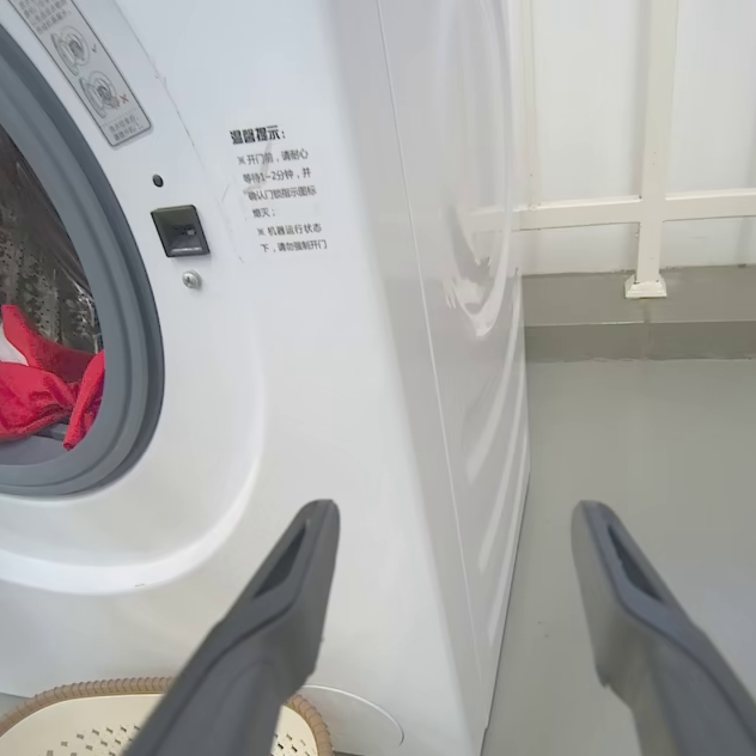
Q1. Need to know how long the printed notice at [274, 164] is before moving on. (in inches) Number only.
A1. 1.7

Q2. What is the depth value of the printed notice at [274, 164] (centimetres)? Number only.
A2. 20.4

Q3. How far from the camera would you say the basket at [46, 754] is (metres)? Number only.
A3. 0.430

